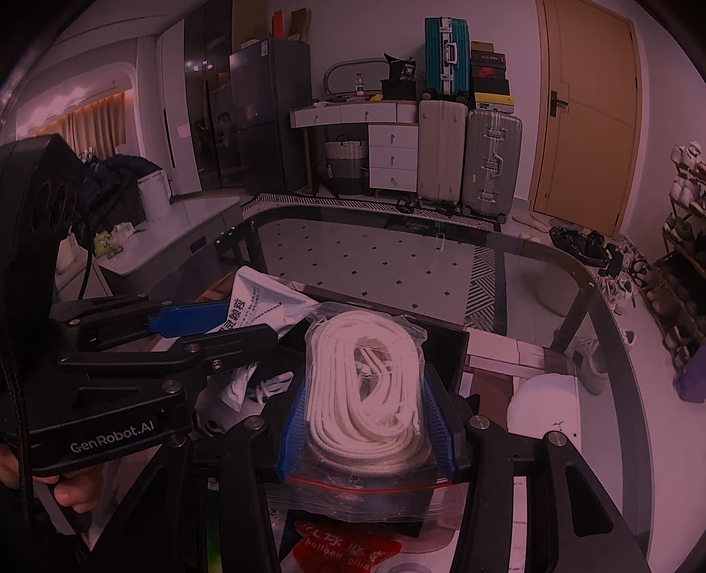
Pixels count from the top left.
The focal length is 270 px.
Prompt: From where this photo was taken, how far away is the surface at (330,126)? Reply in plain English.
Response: Its depth is about 1.99 m.

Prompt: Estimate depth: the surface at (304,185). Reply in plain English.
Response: Maybe 2.18 m.

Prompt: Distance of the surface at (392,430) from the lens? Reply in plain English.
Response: The surface at (392,430) sits about 0.09 m away.

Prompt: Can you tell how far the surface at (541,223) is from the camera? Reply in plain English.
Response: The surface at (541,223) sits about 1.53 m away.

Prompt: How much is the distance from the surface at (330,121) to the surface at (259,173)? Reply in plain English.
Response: Around 0.83 m, point to point.

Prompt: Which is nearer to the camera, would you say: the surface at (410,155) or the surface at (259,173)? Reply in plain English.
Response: The nearer one is the surface at (410,155).

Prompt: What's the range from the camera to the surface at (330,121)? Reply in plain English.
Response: Depth: 1.59 m.

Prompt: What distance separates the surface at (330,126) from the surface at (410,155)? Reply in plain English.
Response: I'd say 0.93 m.

